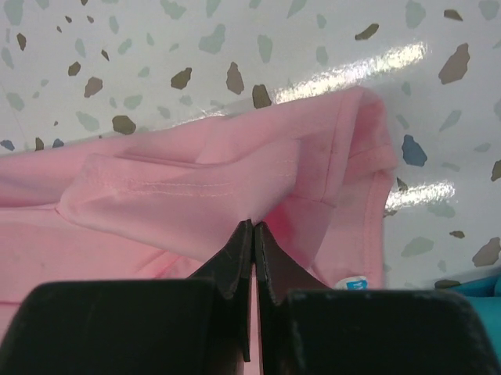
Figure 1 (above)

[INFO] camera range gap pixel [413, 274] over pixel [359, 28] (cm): 2.9
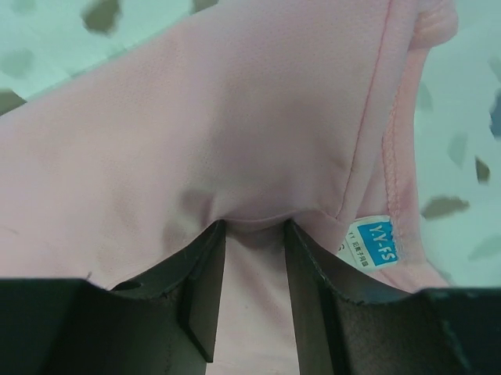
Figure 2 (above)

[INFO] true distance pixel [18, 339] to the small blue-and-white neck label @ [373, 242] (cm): 14.9
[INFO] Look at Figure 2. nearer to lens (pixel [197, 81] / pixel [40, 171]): pixel [197, 81]
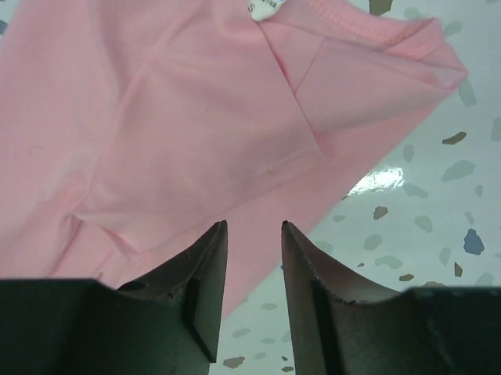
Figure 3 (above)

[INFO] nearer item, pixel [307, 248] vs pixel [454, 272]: pixel [307, 248]
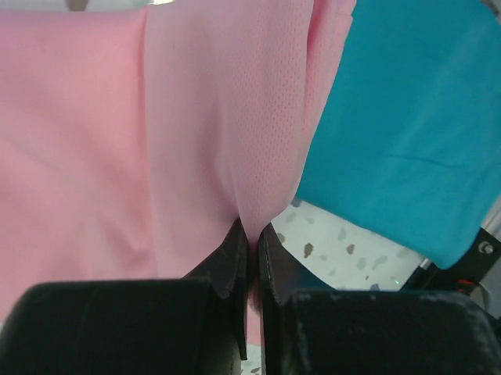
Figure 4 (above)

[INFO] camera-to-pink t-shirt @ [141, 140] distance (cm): 18.6
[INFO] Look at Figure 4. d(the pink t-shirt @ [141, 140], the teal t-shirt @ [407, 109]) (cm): 19.2
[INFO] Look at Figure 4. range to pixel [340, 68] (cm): 20.9
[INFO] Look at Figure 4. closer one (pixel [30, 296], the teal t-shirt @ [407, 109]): pixel [30, 296]
